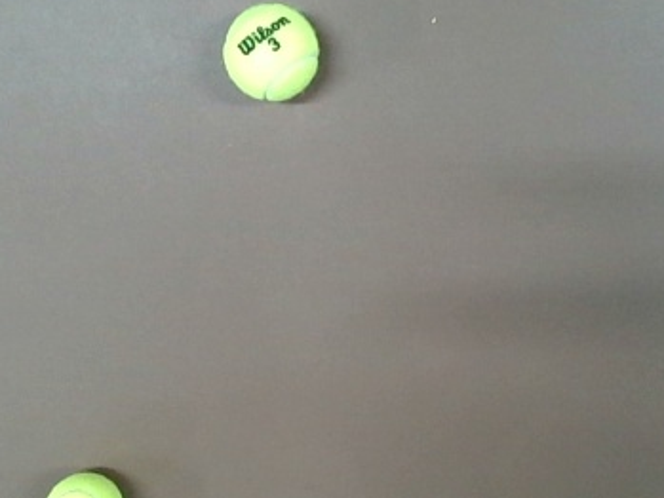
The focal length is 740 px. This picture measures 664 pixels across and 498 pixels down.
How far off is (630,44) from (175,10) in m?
0.35

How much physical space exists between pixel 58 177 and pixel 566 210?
0.41 meters

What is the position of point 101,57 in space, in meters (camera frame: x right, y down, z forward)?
(-0.181, -0.150, 0.581)

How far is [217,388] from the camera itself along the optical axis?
63.3 centimetres

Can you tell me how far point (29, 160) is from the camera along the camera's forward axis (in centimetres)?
60.1

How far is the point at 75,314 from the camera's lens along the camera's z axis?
24.65 inches

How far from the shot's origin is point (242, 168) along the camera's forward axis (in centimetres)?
59.4

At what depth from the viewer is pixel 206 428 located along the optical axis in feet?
2.10

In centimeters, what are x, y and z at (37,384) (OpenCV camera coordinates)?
(-26.0, 12.0, 64.1)

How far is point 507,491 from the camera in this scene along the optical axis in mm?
639

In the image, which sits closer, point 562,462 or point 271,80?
point 271,80

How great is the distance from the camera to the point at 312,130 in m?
0.58

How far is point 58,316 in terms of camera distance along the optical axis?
627mm

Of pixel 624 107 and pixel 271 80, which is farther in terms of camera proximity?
pixel 624 107

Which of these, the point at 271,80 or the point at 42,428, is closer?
the point at 271,80

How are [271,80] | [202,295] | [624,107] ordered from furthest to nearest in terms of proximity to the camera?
[202,295] → [624,107] → [271,80]

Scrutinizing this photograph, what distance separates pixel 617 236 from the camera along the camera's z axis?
0.59m

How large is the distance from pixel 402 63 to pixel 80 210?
28.5cm

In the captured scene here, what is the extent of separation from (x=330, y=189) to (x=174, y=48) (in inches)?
6.43

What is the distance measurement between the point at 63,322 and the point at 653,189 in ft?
1.63

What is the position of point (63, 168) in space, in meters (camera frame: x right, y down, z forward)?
(-0.219, -0.066, 0.601)

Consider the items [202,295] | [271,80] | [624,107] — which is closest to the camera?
[271,80]

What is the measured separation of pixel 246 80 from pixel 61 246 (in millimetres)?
219
